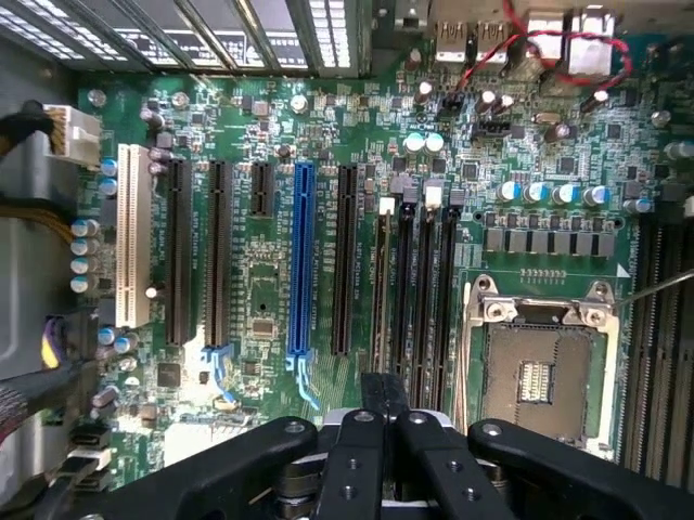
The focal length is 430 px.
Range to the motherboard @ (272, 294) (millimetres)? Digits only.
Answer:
209
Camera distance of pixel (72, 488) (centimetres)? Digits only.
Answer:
20.3
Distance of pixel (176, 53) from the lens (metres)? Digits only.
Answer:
0.188
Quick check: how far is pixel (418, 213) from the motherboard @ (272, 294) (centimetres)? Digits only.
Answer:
8.0
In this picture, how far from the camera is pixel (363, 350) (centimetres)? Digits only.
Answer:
20.9
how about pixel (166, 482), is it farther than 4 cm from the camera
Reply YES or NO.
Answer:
YES
